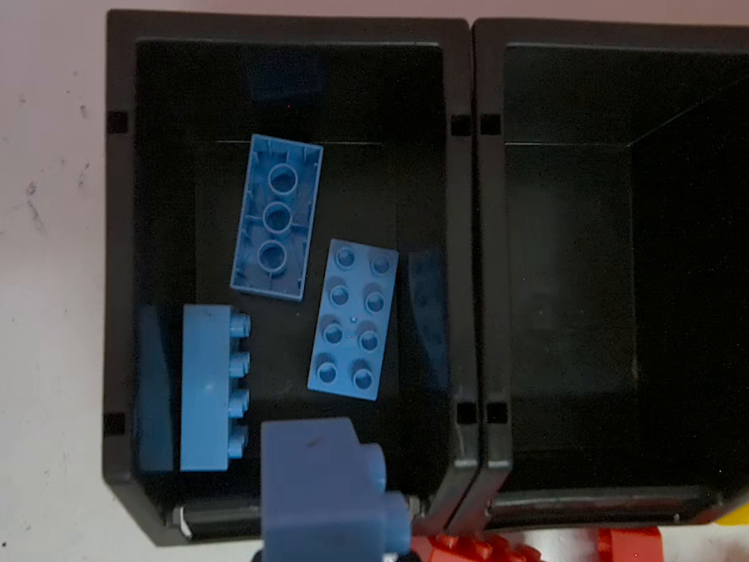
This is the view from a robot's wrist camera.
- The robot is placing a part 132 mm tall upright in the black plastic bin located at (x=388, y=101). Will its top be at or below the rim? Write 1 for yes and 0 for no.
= 0
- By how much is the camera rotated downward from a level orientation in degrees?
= 79
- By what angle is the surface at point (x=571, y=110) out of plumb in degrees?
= 2
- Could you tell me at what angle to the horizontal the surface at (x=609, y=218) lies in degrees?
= 1
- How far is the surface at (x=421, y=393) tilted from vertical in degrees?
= 3
